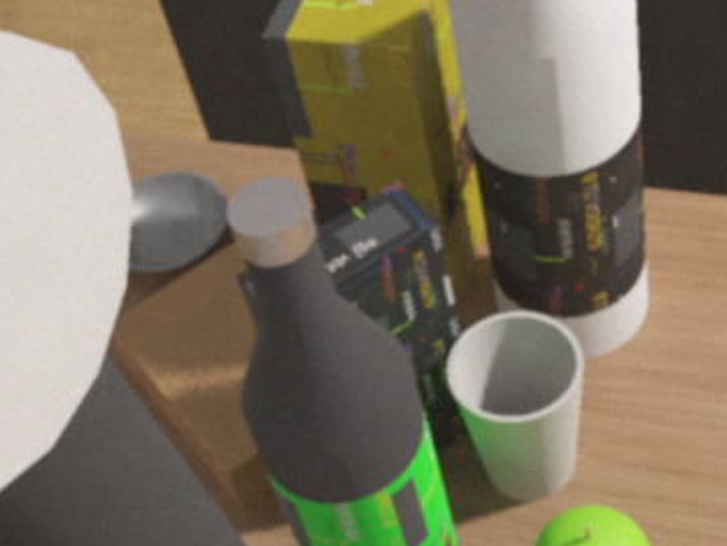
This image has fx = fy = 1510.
the bottle near (x=343, y=430) depth value:
0.62 m
the bowl near (x=174, y=221) vs point (x=5, y=166) nearer camera:
point (x=5, y=166)
estimated depth of the cup near (x=514, y=384):
0.81 m
closer: point (x=473, y=302) or the box near (x=377, y=90):
the box near (x=377, y=90)
